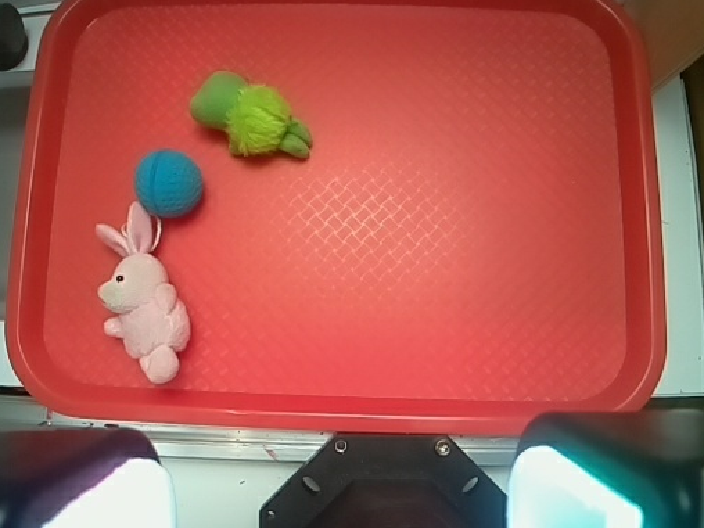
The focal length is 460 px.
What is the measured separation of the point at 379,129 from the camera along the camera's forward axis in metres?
0.327

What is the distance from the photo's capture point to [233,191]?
1.033 ft

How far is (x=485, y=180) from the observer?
0.325 metres

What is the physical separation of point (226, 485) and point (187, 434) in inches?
1.75

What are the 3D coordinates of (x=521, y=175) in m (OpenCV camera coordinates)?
(0.119, -0.062, 0.327)

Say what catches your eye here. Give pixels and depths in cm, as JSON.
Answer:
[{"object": "plush toy", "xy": [254, 115], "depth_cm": 30.0}, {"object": "bunny", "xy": [143, 301], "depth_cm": 27.8}, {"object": "ball", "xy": [168, 183], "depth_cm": 29.0}]

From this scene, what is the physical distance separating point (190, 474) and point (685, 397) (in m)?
0.356

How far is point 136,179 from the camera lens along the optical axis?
0.291 metres

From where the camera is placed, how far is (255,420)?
0.277m

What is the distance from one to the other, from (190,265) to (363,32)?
0.686 ft

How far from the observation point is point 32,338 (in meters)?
0.289

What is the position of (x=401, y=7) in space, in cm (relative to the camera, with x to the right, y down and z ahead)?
(3.7, -19.0, 34.3)

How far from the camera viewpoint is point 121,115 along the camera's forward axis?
321 millimetres

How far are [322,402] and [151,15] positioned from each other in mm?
309

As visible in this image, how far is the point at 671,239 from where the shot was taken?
0.336m
